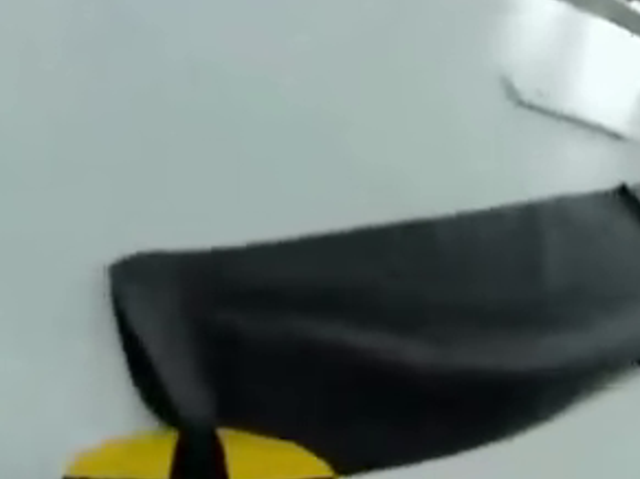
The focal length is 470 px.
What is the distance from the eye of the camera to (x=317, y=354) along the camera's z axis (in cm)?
14.5

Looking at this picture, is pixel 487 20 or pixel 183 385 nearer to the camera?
pixel 183 385

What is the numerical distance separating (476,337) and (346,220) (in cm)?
7.4

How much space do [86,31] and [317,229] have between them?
0.255 metres

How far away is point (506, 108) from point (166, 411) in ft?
1.024

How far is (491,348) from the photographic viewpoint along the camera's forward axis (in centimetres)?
16.0

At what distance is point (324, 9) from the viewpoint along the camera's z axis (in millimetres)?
400

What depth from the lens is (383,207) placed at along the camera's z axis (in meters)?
0.212

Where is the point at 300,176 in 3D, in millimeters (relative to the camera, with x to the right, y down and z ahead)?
(-9, -29, 216)

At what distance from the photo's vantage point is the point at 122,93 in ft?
0.792

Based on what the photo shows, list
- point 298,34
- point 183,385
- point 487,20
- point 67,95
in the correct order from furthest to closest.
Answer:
point 487,20
point 298,34
point 67,95
point 183,385

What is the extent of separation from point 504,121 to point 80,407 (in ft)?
1.006

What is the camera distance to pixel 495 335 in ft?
0.543

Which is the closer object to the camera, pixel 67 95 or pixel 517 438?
pixel 517 438

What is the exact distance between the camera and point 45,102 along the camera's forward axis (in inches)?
8.83

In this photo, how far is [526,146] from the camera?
0.290 m

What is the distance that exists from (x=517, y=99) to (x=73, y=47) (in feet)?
1.119

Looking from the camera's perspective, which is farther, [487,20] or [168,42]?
[487,20]

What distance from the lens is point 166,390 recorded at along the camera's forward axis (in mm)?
126

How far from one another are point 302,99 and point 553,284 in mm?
170

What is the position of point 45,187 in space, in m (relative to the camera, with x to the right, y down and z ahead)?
(-0.119, -0.023, 0.179)

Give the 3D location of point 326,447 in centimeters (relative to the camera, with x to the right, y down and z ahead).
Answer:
(0.4, 5.9, 12.6)

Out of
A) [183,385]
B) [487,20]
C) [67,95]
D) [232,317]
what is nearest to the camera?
[183,385]
